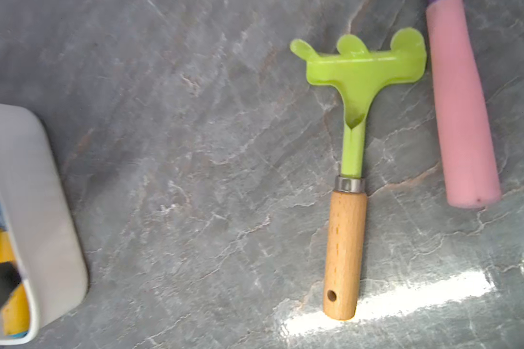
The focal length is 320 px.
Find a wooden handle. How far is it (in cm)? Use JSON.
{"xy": [348, 204], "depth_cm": 20.0}
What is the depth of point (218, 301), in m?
0.288
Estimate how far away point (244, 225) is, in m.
0.263
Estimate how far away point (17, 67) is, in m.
0.366
